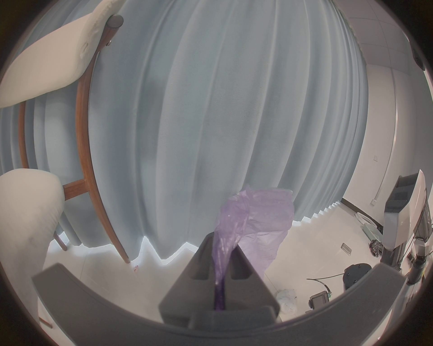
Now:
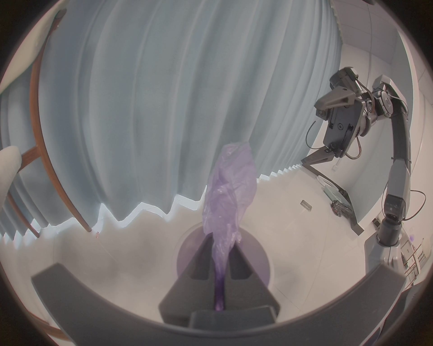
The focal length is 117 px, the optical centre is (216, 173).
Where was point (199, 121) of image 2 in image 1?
[259, 172]
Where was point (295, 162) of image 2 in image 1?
[335, 199]
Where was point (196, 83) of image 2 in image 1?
[259, 133]
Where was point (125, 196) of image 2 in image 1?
[174, 237]
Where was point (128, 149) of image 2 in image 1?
[187, 194]
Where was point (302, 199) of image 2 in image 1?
[342, 242]
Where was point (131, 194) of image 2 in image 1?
[179, 234]
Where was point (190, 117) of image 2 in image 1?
[251, 166]
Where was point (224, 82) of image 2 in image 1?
[287, 135]
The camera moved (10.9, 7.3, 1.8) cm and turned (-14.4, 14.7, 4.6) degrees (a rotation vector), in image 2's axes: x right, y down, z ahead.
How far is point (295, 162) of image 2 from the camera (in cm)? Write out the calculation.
Same point in image 1: (335, 199)
Lens distortion: too large to triangulate
Estimated depth ≈ 156.7 cm
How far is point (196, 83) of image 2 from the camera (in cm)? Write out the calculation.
Same point in image 1: (259, 133)
Lens distortion: too large to triangulate
Estimated depth ≈ 34.3 cm
